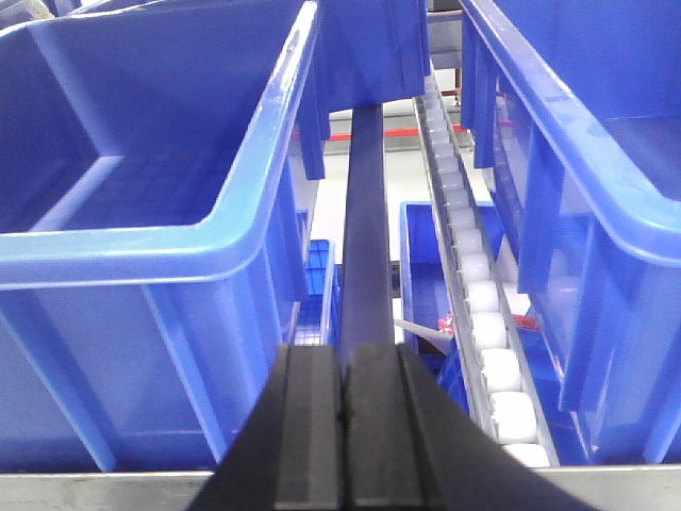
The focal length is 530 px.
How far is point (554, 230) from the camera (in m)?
0.311
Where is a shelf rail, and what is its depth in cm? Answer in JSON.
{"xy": [96, 490], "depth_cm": 28.3}
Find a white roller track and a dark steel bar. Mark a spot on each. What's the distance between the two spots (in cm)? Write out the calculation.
White roller track: at (478, 308), depth ≈ 40.4 cm
Dark steel bar: at (367, 235), depth ≈ 44.8 cm
Offset across the image ≈ 9.9 cm
Depth offset = 44.8 - 40.4 = 4.4 cm
Straight-line distance = √(offset across the image² + depth offset²) = √(9.9² + 4.4²) = 10.8 cm
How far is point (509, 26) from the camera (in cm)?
38.4
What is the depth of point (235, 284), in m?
0.217
